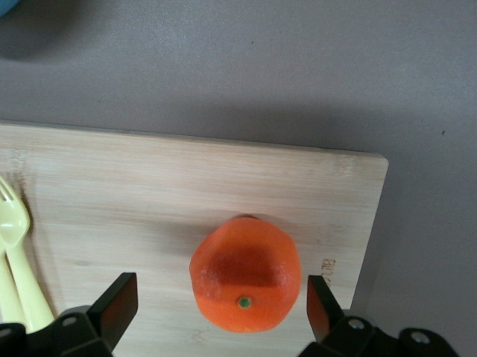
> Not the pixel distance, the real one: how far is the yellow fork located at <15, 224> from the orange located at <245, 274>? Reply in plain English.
The yellow fork located at <15, 224> and the orange located at <245, 274> are 177 mm apart.
